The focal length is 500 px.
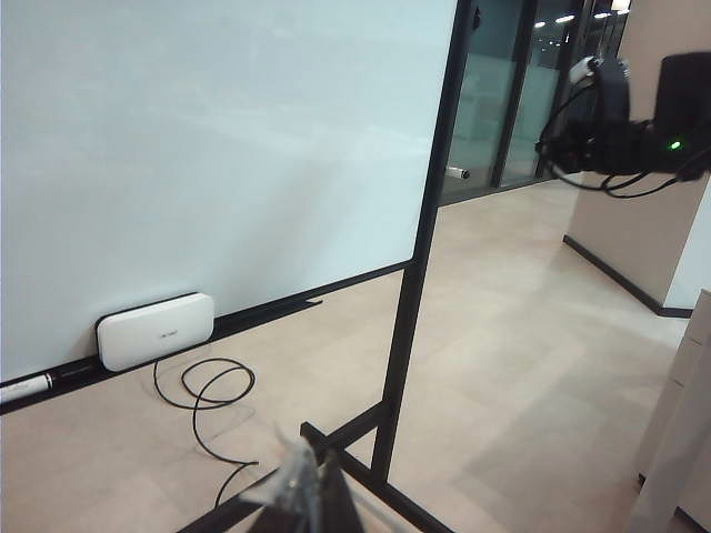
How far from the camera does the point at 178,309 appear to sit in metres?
0.576

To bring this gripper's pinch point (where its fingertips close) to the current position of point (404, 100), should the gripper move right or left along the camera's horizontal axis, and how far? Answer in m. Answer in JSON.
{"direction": "right", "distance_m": 0.072}

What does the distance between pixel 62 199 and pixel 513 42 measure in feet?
13.912

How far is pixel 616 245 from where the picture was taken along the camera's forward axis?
3032 mm

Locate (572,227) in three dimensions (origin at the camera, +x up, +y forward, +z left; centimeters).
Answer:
(28.4, 352.4, -144.6)

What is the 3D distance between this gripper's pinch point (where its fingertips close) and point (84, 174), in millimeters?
476

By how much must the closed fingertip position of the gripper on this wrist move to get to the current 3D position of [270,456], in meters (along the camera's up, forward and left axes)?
(-0.473, 1.271, 0.246)

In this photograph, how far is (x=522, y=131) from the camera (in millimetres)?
4530

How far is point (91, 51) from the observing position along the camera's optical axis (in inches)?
17.61

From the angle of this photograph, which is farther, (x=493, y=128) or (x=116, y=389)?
(x=493, y=128)

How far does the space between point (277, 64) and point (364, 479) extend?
3.232ft

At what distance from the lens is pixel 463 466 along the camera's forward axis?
4.657ft

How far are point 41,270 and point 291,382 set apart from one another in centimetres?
127.2

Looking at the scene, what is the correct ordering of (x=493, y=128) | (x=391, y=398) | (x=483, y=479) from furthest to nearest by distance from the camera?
(x=493, y=128)
(x=483, y=479)
(x=391, y=398)

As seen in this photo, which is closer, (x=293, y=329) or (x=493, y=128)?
(x=293, y=329)

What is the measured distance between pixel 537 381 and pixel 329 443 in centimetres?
116.1

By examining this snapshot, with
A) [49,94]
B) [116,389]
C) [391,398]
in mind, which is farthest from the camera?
[116,389]

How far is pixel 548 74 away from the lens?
4474 mm

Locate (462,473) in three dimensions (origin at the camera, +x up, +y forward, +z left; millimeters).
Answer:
(-568, 1395, -269)

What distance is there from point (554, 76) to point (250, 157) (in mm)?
4645

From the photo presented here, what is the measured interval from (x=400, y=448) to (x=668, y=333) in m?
1.655

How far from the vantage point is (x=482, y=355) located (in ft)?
6.603

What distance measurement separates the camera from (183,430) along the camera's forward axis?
1423 mm

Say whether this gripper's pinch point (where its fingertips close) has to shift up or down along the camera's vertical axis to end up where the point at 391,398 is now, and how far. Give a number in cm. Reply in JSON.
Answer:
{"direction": "down", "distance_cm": 24.9}

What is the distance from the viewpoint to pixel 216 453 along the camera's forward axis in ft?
4.448

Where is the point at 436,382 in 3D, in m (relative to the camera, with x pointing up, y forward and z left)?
(-0.409, 1.795, -0.253)

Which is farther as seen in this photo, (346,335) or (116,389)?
(346,335)
